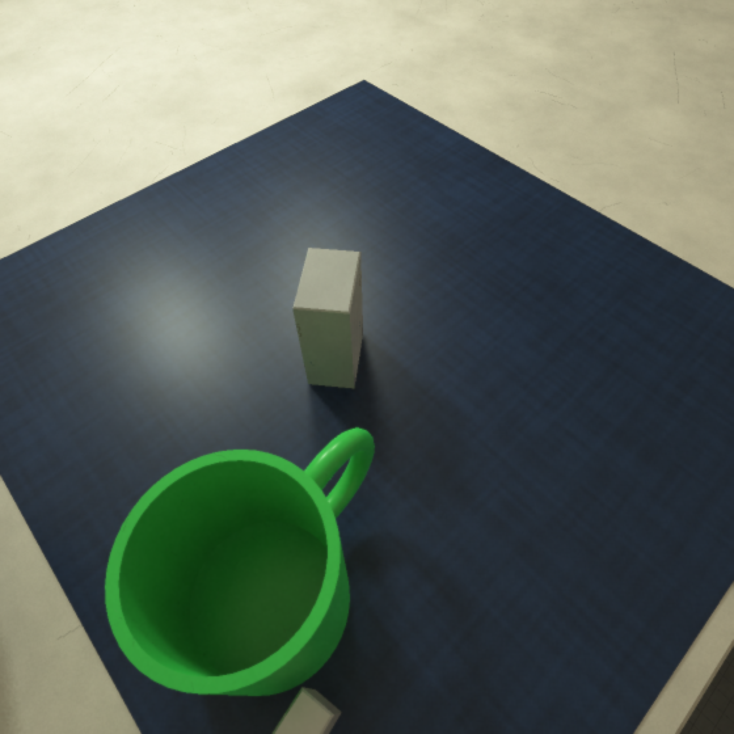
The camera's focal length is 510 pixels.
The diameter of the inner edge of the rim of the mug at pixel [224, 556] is 7 cm.
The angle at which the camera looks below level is 57°.
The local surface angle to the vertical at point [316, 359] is 0°.
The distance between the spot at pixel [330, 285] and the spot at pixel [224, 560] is 14 cm.
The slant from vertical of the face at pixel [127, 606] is 1°.
